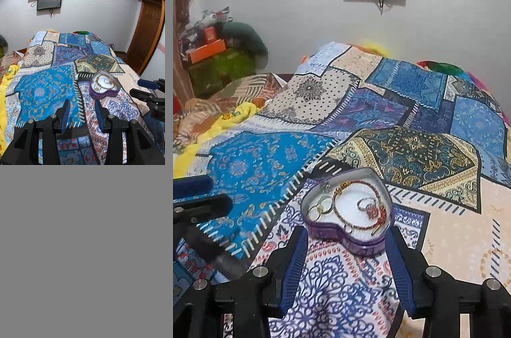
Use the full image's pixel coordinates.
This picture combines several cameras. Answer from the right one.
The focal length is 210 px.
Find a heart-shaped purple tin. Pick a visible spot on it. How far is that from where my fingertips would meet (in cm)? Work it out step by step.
Where the fingertips would meet: pixel (345, 238), depth ≈ 12.9 cm
Heart-shaped purple tin: pixel (350, 241), depth ≈ 19.7 cm
Forward = object depth - fingertip depth = 19.7 - 12.9 = 6.8 cm
Right of the fingertips ≈ 0.6 cm
Down from the fingertips ≈ 2.2 cm
Distance = sqrt(forward^2 + right^2 + down^2) = sqrt(6.8^2 + 0.6^2 + 2.2^2) = 7.2 cm
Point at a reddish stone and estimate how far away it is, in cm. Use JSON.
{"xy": [370, 209], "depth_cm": 22.2}
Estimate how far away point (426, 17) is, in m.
0.966
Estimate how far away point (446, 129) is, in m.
0.533
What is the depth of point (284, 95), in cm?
60.8
